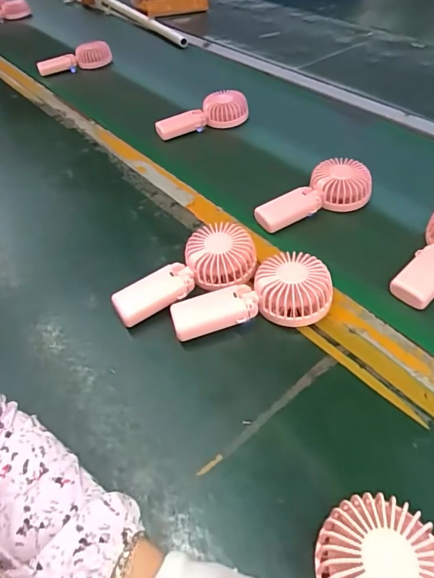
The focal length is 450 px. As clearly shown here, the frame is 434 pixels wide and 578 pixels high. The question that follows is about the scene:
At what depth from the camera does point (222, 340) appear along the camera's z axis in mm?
522

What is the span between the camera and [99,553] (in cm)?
32.6

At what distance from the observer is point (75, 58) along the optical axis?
1004mm

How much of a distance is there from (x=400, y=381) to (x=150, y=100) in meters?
0.76

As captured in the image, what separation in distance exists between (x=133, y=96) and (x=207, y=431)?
0.77 meters

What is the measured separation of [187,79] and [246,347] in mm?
864

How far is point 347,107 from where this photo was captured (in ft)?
2.77

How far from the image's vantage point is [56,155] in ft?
2.55

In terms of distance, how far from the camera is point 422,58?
0.99 metres

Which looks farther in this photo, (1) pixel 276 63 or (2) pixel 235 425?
(1) pixel 276 63

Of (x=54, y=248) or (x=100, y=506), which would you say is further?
(x=54, y=248)

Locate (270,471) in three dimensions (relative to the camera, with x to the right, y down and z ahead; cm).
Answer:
(4.6, 15.6, 42.9)

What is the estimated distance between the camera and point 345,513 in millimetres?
348

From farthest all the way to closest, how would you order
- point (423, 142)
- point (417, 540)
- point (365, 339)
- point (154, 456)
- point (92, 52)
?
point (92, 52)
point (423, 142)
point (365, 339)
point (154, 456)
point (417, 540)

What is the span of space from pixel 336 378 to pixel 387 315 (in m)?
0.12

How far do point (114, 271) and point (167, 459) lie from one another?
24.9 cm

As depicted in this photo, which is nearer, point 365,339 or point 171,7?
point 365,339

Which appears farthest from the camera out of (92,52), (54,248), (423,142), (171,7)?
(171,7)

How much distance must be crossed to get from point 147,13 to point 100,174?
841mm

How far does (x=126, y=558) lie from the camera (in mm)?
326

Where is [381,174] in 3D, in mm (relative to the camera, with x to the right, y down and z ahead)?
(278, -196, 747)

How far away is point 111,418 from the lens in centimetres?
46.2

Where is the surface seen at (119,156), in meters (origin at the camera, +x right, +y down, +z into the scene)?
(-0.172, -0.235, 0.765)
